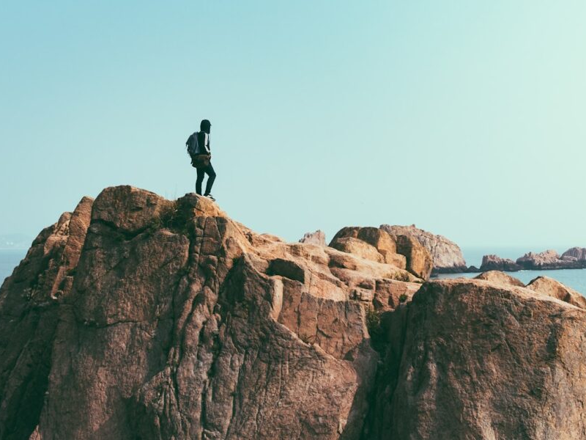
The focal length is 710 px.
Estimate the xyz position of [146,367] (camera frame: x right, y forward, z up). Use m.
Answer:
(-4.33, 21.32, -4.38)

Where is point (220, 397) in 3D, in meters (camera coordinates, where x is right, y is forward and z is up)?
(-2.02, 20.05, -4.96)

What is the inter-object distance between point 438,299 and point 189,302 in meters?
7.45

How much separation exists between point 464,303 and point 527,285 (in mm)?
3634

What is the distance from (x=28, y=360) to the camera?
23725mm

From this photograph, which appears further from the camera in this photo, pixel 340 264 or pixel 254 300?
pixel 340 264

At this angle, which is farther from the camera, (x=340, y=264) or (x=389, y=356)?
(x=340, y=264)

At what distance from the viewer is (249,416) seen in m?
19.6

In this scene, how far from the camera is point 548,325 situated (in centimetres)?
1796

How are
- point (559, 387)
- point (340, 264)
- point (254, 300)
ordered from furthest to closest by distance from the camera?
point (340, 264) → point (254, 300) → point (559, 387)

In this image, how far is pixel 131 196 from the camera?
23.3m

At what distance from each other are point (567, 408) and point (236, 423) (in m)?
8.75

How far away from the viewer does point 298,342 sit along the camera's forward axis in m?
20.1

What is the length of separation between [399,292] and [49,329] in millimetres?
11702

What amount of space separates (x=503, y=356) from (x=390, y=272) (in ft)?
25.4

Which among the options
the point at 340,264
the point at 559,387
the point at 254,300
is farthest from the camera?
the point at 340,264

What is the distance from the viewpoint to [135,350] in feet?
71.0

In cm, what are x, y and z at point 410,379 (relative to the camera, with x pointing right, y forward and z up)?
(315, 1890, -427)

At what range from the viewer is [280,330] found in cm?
2030

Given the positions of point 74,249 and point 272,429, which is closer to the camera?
point 272,429

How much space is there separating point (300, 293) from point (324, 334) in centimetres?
138

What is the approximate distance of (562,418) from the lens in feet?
57.4

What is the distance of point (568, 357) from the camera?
1777 centimetres
